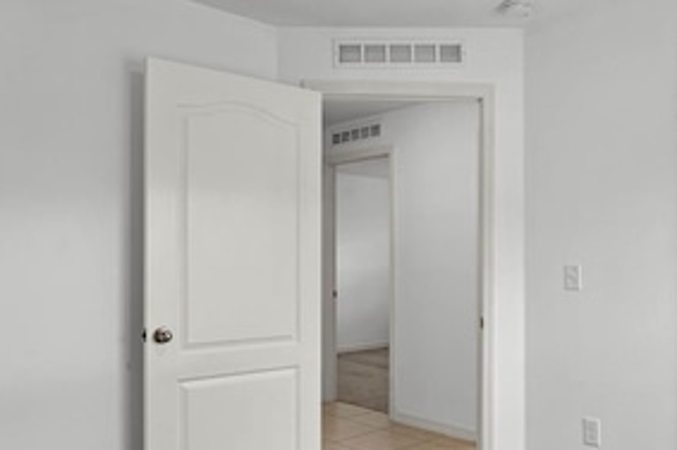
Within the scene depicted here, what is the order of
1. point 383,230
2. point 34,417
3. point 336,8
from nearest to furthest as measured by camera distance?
1. point 34,417
2. point 336,8
3. point 383,230

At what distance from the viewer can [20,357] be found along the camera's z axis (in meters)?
2.83

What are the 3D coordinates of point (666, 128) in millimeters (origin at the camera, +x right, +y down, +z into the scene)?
(1403, -414, 2925)

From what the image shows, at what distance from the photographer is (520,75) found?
11.6 ft

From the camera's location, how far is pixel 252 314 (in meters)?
3.31

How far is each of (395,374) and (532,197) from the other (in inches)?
98.7

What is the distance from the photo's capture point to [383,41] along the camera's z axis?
3593mm

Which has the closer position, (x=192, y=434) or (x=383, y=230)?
(x=192, y=434)

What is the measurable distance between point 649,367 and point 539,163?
1100 millimetres

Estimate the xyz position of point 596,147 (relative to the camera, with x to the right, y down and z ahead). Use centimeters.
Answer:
(120, -36, 320)

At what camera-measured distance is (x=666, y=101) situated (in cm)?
293

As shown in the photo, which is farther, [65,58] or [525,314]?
[525,314]

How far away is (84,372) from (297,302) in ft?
3.16

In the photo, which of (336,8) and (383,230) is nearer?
(336,8)

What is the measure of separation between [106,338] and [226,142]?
0.96m

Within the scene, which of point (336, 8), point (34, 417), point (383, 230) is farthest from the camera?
point (383, 230)

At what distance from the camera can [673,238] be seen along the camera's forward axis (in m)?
2.89

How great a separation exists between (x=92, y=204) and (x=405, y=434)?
3.01 meters

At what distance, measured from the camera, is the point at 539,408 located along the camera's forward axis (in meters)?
3.43

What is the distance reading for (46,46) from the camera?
2.94m

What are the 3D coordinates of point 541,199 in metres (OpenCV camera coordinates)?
(1.01, -0.12, 3.44)

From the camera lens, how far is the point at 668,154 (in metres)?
2.91

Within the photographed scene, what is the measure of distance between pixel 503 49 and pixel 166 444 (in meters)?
2.40
